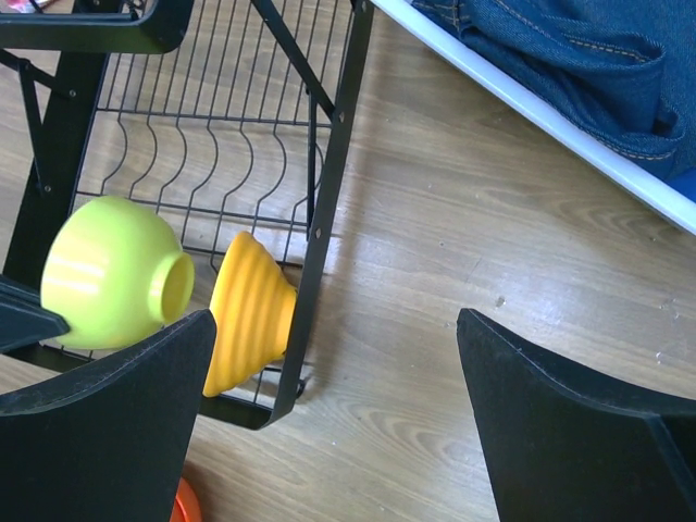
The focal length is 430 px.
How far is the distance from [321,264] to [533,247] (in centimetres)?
17.3

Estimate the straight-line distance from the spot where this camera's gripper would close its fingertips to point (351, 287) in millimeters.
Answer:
228

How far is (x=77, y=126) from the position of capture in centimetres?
43.1

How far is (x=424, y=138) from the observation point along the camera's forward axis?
1.234 ft

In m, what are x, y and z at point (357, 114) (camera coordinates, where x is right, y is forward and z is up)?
(0.006, 0.394, 0.137)

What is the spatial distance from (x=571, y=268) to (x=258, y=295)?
0.242 m

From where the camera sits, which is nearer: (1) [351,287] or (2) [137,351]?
(2) [137,351]

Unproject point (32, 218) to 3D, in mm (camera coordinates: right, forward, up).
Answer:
(-303, 400, 43)

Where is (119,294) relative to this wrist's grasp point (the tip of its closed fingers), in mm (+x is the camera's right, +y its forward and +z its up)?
(-138, 114, 1)

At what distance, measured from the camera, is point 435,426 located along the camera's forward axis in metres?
0.347

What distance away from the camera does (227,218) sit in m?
0.414

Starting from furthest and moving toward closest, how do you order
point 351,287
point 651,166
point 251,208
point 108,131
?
point 108,131 → point 251,208 → point 351,287 → point 651,166

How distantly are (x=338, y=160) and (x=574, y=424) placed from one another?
1.000ft

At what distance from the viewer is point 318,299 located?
0.383 m

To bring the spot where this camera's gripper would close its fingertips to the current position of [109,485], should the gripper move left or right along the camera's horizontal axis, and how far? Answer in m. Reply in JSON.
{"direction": "left", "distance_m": 0.042}

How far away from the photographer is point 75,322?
10.26 inches

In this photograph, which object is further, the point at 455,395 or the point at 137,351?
the point at 455,395

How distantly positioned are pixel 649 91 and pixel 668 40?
55mm

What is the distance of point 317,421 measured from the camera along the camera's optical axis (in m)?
0.371

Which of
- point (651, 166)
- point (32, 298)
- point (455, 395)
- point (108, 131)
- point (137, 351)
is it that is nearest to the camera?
point (137, 351)

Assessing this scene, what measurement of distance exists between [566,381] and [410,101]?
1.129ft

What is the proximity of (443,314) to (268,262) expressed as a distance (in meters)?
0.150

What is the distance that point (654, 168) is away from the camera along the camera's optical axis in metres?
0.228

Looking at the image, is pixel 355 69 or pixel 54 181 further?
pixel 54 181

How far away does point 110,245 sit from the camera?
0.264m

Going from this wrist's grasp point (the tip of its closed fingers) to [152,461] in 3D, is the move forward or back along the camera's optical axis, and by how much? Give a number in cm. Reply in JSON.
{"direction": "back", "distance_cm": 4.6}

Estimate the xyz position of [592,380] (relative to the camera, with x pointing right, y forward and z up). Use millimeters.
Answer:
(48, 84, -23)
